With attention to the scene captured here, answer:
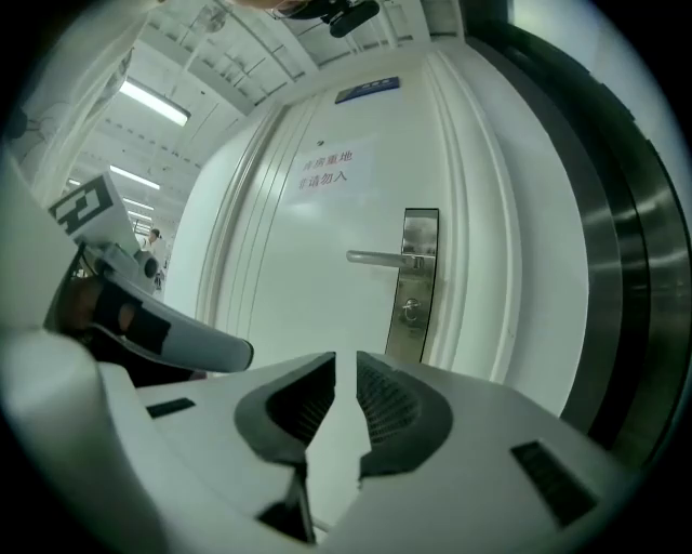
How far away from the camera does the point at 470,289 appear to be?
0.222 meters

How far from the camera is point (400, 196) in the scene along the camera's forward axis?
33.5 cm

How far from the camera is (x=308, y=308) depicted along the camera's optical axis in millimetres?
391

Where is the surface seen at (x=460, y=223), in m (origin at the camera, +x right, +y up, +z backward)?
(0.199, 0.089, -0.246)

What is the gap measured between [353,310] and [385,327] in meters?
0.077

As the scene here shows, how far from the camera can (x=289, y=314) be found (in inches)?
16.33

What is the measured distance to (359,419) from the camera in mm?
291

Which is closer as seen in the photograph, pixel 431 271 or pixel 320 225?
pixel 431 271

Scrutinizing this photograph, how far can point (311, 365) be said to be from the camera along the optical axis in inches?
3.45

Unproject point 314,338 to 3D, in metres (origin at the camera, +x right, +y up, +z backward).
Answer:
(-0.077, -0.152, -0.372)

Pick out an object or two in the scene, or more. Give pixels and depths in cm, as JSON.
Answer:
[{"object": "key", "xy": [410, 313], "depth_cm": 28.4}, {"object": "handle", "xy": [380, 256], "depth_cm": 26.7}, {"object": "lock plate", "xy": [415, 284], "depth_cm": 28.7}]

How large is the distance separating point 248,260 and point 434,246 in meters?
0.573

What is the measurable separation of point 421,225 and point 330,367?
304 mm

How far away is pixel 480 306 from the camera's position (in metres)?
0.207

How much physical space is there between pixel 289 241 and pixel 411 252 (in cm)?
33.3

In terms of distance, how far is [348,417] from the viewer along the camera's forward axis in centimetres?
30.2

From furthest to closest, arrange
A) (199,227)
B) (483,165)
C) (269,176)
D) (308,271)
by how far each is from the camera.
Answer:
(199,227) → (269,176) → (308,271) → (483,165)

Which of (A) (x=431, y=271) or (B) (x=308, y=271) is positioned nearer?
(A) (x=431, y=271)
